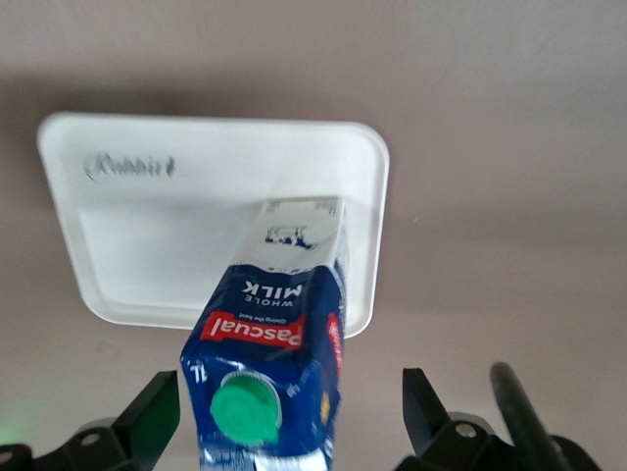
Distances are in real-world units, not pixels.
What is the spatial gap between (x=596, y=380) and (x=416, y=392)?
0.422 metres

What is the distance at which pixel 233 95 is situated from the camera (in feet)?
1.035

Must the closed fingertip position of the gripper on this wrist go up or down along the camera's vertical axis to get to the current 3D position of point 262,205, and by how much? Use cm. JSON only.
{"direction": "up", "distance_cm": 8.9}

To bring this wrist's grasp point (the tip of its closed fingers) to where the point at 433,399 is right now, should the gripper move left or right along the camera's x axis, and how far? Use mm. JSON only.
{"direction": "right", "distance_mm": 49}

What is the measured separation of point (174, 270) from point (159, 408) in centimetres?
27.5

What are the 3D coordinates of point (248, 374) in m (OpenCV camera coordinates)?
(-0.028, 0.056, 0.155)

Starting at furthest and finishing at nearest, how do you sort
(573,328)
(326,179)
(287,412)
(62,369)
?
1. (62,369)
2. (573,328)
3. (326,179)
4. (287,412)

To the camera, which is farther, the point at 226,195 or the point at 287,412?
the point at 226,195

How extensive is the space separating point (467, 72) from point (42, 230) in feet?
1.393

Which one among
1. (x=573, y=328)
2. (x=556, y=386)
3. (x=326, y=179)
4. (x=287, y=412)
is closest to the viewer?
(x=287, y=412)

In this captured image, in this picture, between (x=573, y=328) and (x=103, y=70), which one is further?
(x=573, y=328)

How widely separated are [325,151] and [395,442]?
390 millimetres

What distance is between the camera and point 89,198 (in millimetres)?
356

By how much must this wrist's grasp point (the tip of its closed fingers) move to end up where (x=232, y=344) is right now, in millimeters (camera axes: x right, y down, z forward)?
(-26, -12, 2)

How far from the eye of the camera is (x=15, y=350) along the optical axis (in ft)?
1.499

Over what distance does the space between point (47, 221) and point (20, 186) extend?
0.039 metres

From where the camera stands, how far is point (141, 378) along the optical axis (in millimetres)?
467

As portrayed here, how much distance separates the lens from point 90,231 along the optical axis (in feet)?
1.217

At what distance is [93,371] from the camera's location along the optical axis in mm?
467

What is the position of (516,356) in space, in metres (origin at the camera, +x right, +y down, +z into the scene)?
(0.221, 0.132, 0.415)

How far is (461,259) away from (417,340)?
0.354ft

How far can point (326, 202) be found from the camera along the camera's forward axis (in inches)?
13.41

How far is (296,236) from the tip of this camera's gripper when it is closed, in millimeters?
132

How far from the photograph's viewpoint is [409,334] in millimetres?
412

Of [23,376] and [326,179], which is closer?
[326,179]

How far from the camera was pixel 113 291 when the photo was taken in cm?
40.3

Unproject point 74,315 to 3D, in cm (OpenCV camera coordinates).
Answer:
(-27.5, 8.9, 42.8)
